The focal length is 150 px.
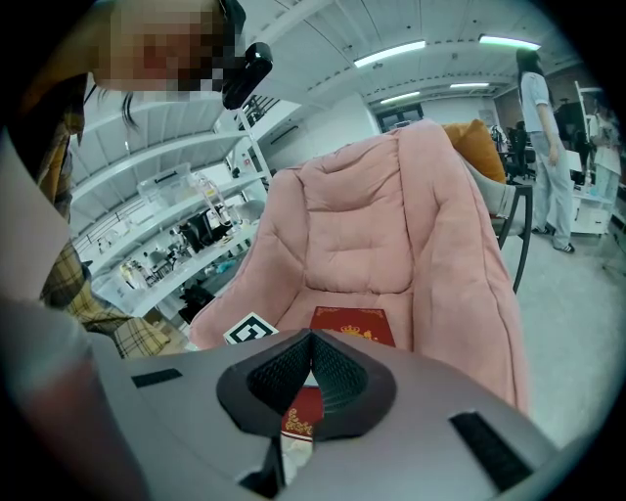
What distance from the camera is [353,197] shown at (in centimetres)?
44.6

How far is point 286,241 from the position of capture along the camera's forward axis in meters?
0.51

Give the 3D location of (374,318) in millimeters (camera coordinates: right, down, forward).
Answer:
(134, 144, 301)

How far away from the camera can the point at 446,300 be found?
154mm

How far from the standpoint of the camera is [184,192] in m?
0.82

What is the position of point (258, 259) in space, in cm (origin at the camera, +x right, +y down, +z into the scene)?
(-17.1, 1.8, 44.2)

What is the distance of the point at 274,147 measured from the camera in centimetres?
438.1

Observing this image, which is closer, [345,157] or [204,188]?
[345,157]

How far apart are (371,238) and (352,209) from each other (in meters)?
0.12

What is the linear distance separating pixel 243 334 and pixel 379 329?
261mm

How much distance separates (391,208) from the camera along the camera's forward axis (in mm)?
387

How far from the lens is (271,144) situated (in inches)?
171.17

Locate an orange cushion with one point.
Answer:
(478,142)

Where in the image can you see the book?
(354, 326)

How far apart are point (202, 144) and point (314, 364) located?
1.42 m

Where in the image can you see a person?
(543,128)

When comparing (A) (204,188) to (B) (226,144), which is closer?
(A) (204,188)

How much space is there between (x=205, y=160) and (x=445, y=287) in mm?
1842

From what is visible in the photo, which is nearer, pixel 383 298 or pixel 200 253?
pixel 383 298

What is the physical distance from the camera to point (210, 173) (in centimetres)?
131.6
